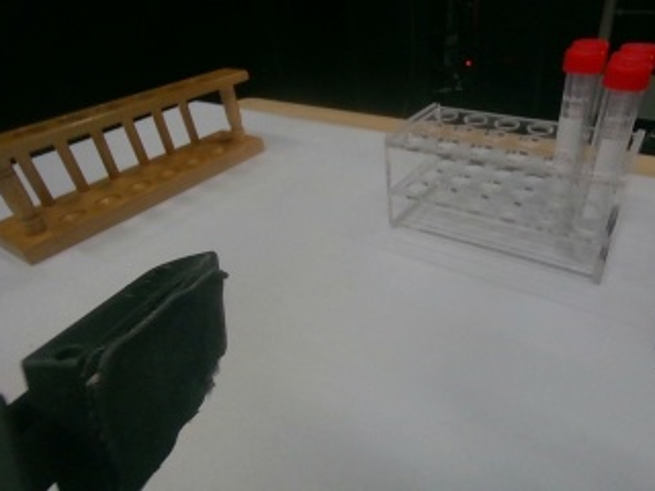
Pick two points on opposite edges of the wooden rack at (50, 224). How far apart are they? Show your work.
Actual size ≈ 21.6 cm
Opposite edges: (4, 202), (242, 133)
Size in pixels = √((242 − 4)² + (202 − 133)²) = 248 px
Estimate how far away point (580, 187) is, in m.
0.258
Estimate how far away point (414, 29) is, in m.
1.477
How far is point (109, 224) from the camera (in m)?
0.368
